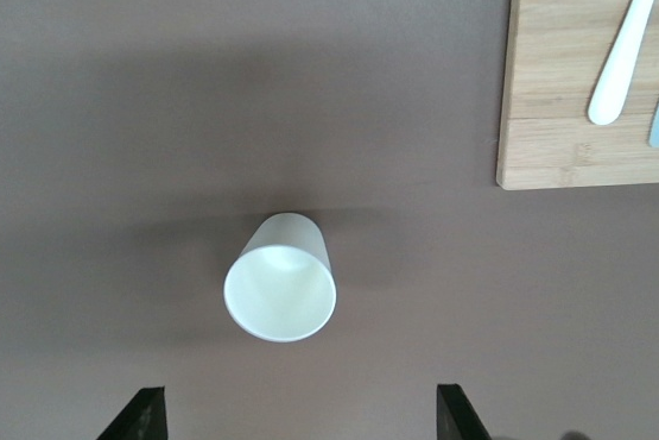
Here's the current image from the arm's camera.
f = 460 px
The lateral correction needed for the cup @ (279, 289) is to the left.
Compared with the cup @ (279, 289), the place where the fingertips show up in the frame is lower.
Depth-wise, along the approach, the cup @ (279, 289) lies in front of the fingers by 21.2 cm.
